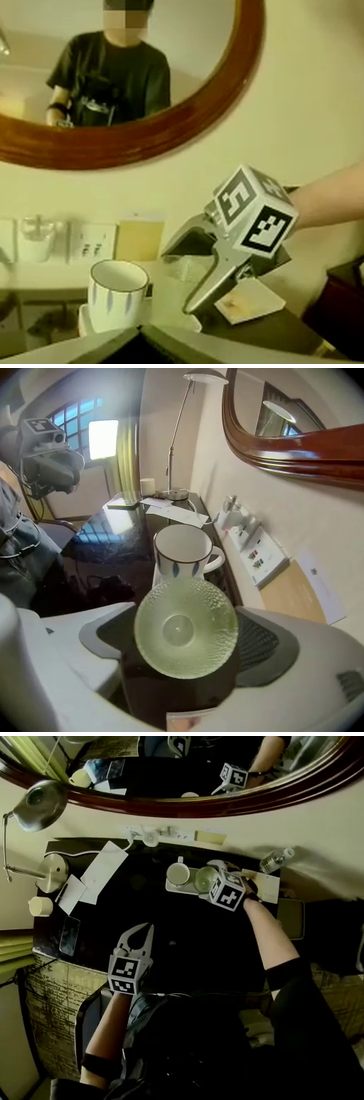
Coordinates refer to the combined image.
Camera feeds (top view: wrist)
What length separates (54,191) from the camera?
1.147ft

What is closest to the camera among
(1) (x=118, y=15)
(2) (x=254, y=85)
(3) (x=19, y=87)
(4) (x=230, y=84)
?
(3) (x=19, y=87)

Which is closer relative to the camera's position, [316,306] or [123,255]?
[123,255]

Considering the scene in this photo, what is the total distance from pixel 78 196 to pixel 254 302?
44.4 centimetres

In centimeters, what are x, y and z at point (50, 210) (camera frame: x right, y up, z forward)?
(-23.0, -4.8, 35.0)

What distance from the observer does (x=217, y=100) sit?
46.1cm

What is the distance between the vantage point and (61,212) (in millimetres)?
362

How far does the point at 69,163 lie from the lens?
33.4 centimetres

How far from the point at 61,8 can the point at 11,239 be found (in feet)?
1.347

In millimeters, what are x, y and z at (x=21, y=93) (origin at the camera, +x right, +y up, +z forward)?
(-241, 148, 291)

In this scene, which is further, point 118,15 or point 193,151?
point 193,151

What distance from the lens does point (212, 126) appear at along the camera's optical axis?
0.496 m

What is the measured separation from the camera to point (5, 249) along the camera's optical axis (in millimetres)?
309

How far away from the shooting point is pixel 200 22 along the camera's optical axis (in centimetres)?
43.5

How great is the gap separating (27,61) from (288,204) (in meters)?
0.419

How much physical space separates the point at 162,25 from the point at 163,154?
0.811 feet

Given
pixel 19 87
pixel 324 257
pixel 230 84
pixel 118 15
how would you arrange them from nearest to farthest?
1. pixel 19 87
2. pixel 118 15
3. pixel 230 84
4. pixel 324 257

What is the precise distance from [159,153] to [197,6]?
12.68 inches

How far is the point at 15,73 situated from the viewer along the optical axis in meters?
0.282

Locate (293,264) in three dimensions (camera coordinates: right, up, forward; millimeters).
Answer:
(442, -308, 826)

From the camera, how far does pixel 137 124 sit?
38.8 centimetres

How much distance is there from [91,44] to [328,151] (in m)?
0.818

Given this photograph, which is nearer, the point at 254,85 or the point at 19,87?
the point at 19,87
